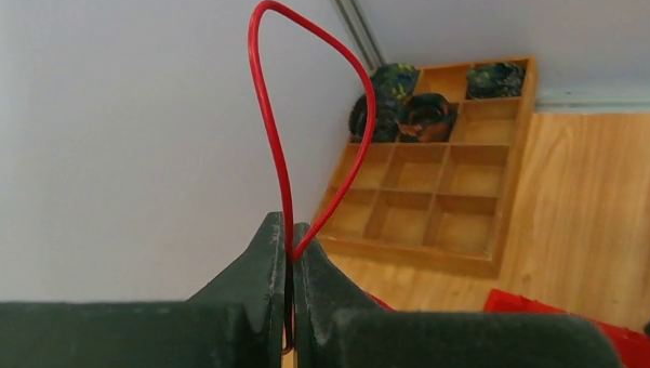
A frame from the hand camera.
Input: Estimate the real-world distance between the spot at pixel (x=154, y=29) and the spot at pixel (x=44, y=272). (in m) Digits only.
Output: 0.279
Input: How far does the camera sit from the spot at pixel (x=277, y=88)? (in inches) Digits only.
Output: 26.3
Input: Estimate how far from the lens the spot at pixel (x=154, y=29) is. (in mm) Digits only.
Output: 503
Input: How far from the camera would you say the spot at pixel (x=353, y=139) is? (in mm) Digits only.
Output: 791
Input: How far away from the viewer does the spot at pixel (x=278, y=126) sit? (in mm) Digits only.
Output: 677
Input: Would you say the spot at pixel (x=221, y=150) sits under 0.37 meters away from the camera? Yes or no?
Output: no
